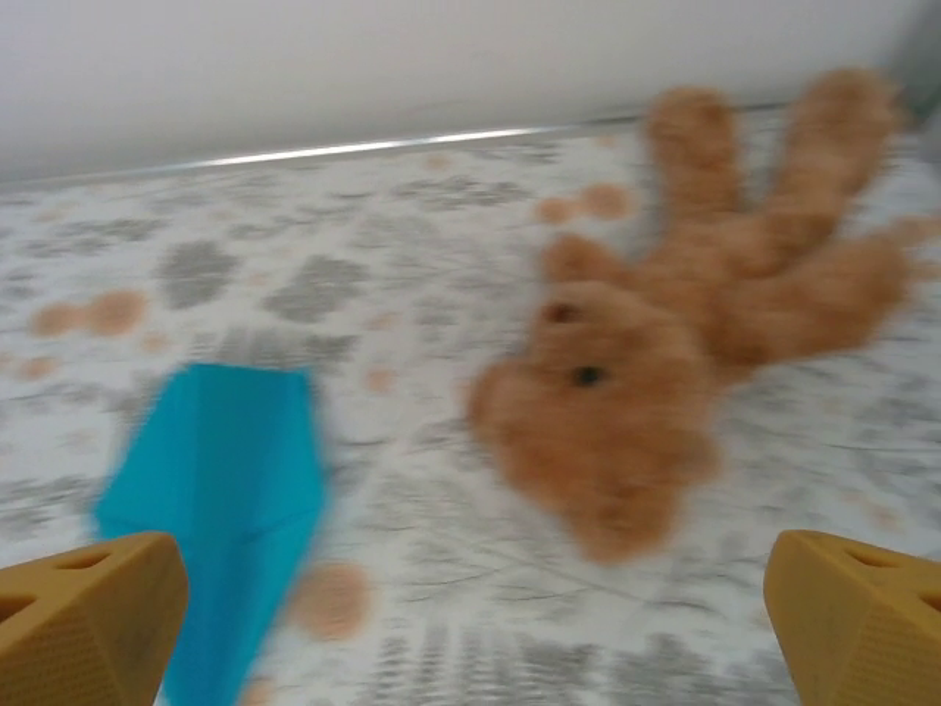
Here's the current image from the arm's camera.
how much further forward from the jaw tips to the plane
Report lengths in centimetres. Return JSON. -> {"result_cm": 16.4}
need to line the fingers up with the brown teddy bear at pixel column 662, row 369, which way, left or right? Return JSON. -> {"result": "right"}
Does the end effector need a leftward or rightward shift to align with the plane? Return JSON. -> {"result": "left"}
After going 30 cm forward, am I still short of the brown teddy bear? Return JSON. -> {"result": false}
